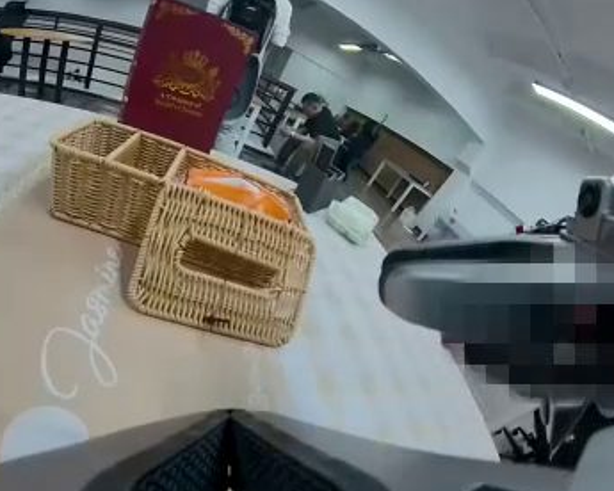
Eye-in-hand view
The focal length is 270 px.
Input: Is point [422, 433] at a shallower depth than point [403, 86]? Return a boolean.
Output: true
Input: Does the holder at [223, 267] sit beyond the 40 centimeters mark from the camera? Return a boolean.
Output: false
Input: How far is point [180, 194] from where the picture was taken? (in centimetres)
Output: 23.6 centimeters
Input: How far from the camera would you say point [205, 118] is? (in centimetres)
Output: 42.5 centimeters
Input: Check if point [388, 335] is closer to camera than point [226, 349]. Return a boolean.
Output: false
